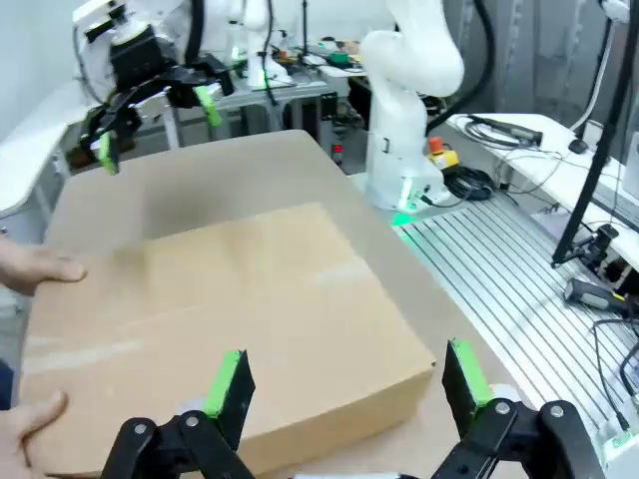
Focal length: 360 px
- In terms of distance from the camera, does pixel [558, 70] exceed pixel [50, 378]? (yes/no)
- Yes
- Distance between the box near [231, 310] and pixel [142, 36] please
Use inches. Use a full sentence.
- The segment joining the box near [231, 310] and pixel [142, 36] has a length of 11 inches.
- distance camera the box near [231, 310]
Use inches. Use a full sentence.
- The box near [231, 310] has a depth from the camera of 12 inches.
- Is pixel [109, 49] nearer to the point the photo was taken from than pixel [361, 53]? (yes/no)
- Yes
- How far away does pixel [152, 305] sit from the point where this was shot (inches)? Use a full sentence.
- Pixel [152, 305] has a depth from the camera of 12 inches.
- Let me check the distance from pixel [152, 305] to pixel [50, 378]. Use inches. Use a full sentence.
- The straight-line distance between pixel [152, 305] and pixel [50, 378] is 5 inches.
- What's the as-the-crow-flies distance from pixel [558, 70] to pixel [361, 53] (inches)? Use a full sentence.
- As the crow flies, pixel [558, 70] to pixel [361, 53] is 92 inches.
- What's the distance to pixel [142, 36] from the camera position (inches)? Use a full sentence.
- Seen from the camera, pixel [142, 36] lies at a depth of 11 inches.
